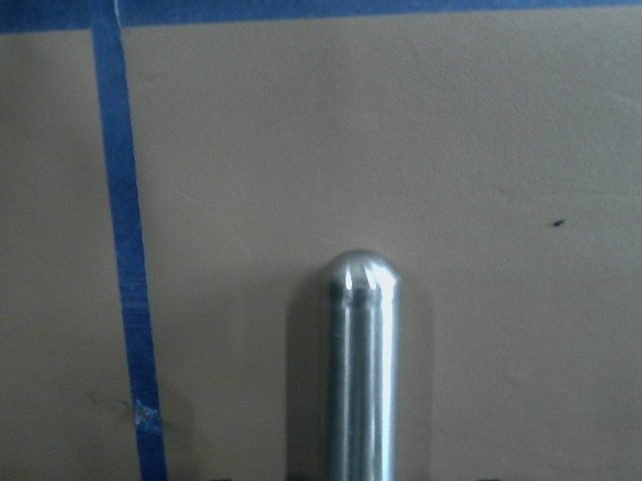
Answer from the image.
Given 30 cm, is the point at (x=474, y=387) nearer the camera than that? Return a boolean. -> true
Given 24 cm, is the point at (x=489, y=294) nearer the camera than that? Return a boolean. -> true
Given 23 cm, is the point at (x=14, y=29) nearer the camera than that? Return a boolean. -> true
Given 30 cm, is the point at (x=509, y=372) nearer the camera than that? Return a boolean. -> true
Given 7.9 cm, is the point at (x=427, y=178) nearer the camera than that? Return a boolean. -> false
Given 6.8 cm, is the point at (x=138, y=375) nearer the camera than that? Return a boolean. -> false
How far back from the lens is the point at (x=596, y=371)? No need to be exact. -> Depth: 15 cm.
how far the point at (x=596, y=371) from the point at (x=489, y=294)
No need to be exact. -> Estimated: 4 cm.
